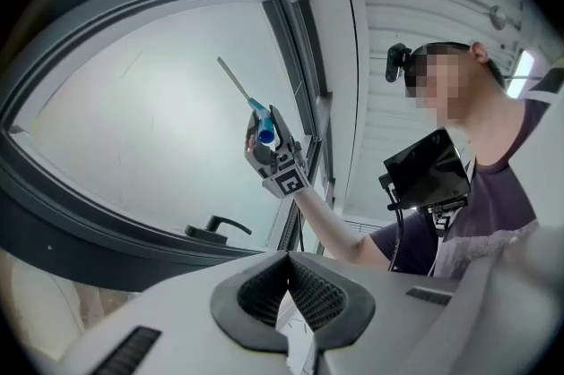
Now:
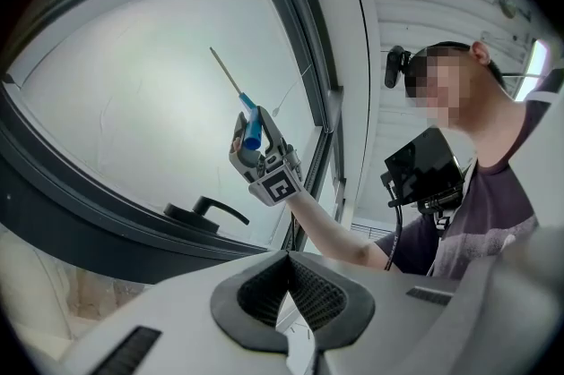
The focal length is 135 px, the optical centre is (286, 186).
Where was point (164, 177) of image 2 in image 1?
[181, 203]
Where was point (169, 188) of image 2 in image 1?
[186, 211]
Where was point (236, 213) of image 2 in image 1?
[241, 226]
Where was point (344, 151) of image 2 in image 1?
[333, 153]
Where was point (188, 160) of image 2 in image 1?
[199, 185]
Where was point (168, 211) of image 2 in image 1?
[188, 231]
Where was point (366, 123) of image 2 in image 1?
[354, 127]
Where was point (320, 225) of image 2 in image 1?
moved
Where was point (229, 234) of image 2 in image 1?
[234, 243]
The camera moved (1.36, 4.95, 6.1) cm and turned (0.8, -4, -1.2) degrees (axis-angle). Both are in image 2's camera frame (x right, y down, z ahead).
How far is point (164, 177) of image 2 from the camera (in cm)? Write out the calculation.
Match in image 1: (181, 203)
Lens distortion: too large to triangulate
Depth ~ 19.2 cm
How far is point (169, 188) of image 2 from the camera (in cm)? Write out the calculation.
Match in image 1: (186, 211)
Lens distortion: too large to triangulate
Depth ~ 20.1 cm
